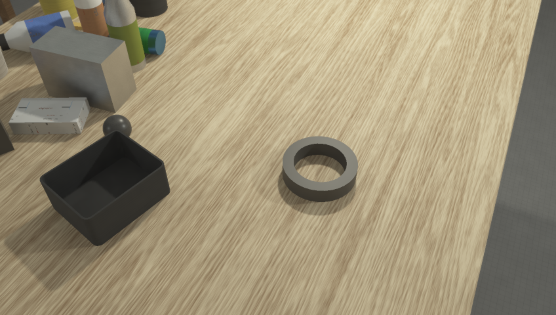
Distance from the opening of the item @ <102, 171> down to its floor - 53 millimetres
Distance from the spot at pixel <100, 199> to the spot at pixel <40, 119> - 186 millimetres
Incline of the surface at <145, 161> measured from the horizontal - 90°
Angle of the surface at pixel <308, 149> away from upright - 1°
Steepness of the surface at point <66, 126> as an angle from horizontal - 90°
